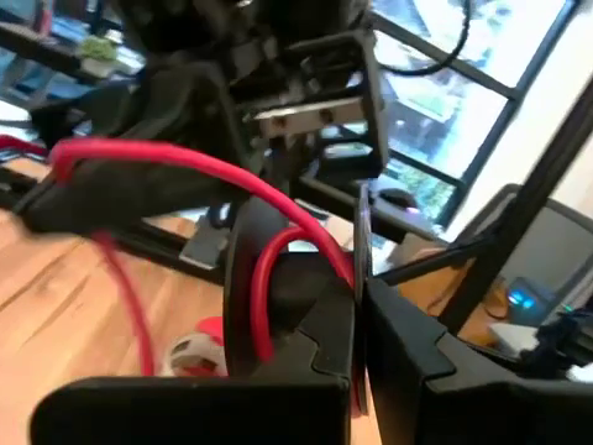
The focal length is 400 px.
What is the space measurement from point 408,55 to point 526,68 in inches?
37.30

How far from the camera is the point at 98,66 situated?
5.331 feet

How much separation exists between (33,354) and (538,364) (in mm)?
787

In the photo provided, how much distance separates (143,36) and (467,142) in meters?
3.547

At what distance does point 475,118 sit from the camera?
10.737 feet

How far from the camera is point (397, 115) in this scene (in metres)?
3.361

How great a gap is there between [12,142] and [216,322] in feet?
7.541

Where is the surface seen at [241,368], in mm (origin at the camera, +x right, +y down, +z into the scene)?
(-16, 42, 116)

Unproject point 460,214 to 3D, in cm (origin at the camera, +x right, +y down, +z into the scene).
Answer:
(140.6, -6.9, 337.3)

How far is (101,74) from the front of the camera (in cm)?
163.3

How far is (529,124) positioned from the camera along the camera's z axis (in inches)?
118.94

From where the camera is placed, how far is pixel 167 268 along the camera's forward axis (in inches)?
23.17

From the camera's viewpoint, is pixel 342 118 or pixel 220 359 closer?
pixel 342 118

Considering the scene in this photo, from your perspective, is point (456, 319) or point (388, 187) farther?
point (388, 187)

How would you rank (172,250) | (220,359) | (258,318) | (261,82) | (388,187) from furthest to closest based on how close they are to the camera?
1. (388,187)
2. (172,250)
3. (220,359)
4. (261,82)
5. (258,318)

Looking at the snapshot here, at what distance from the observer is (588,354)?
664 millimetres

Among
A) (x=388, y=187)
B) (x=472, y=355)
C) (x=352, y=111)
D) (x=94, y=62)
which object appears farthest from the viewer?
(x=94, y=62)

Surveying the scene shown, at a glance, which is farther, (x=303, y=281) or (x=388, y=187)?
(x=388, y=187)

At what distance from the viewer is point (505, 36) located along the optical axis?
10.052ft

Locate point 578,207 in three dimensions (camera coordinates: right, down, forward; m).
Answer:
(1.949, -0.107, 2.661)

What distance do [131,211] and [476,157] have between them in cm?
361.1

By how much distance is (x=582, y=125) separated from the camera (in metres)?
0.537

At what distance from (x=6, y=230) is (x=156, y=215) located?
1.600 feet
